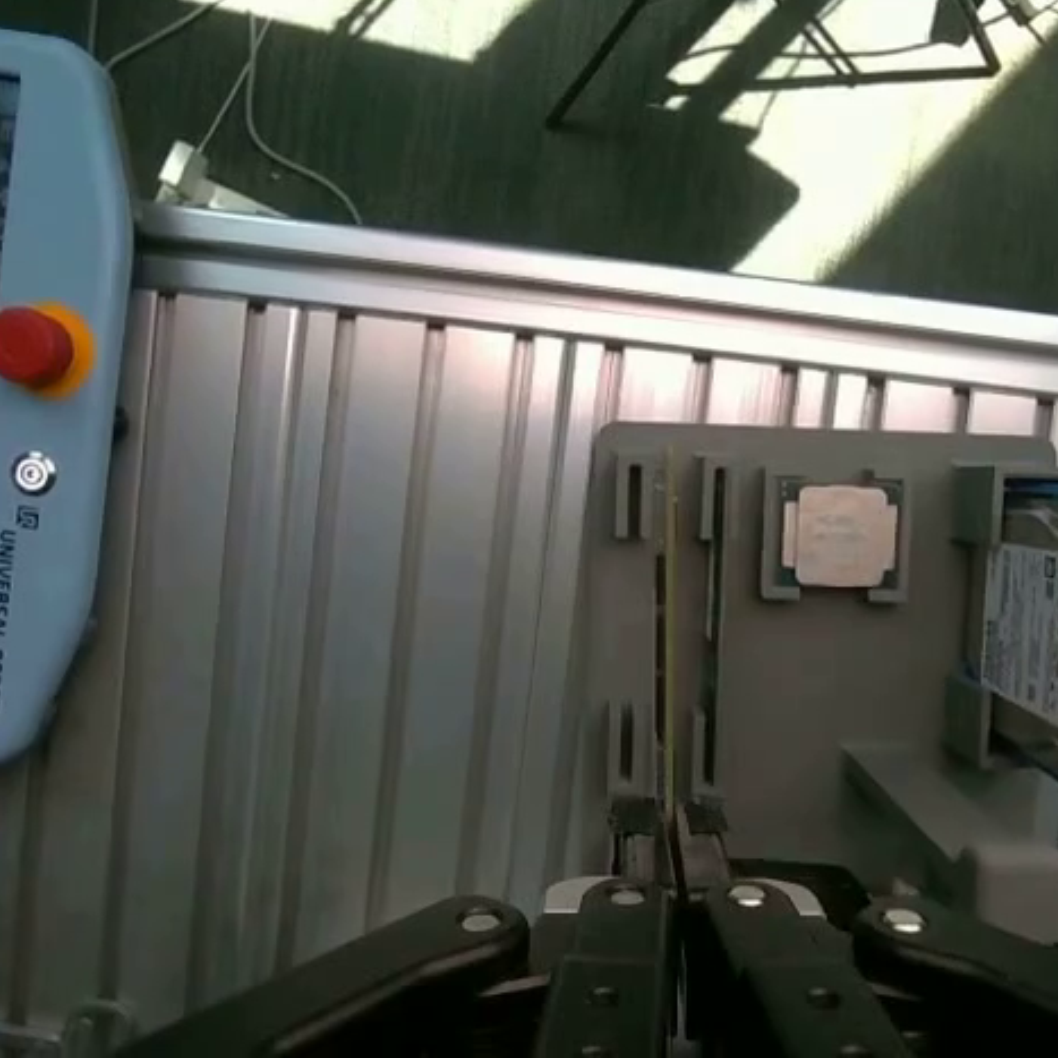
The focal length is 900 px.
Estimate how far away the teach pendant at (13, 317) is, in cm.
36.4
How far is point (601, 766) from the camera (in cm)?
39.9
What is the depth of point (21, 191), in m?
0.353
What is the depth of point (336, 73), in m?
1.174
